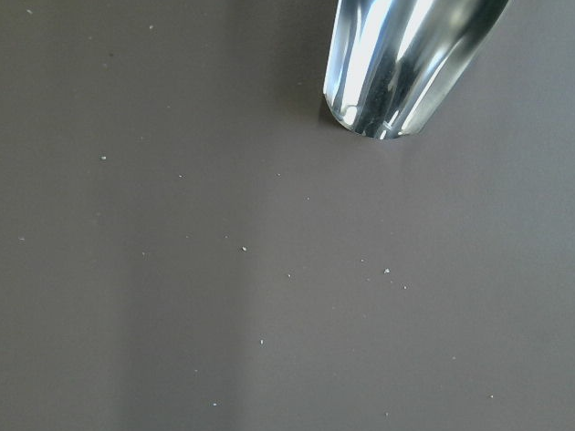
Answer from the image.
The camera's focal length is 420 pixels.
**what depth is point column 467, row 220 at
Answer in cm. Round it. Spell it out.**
twenty-nine centimetres

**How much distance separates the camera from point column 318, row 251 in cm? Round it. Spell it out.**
thirty centimetres

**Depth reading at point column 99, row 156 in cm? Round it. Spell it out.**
thirty centimetres

